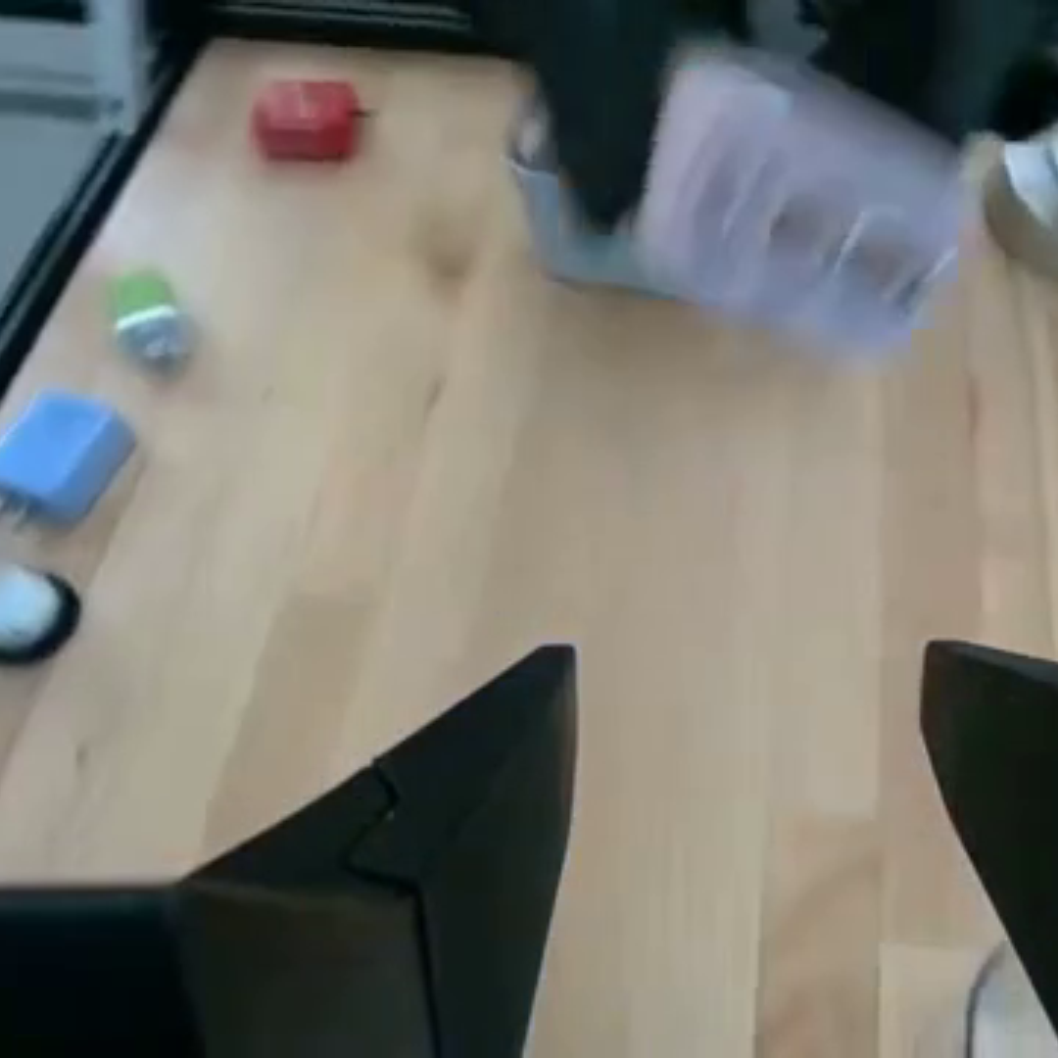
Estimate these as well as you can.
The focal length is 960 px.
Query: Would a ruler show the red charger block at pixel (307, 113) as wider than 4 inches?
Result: No.
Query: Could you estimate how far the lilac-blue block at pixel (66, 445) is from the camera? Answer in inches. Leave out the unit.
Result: 18.2
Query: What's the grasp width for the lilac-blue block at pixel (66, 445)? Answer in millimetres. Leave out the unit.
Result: 52
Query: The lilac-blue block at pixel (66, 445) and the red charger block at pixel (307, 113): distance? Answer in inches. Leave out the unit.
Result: 10.4
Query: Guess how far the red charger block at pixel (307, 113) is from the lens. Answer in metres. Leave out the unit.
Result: 0.593
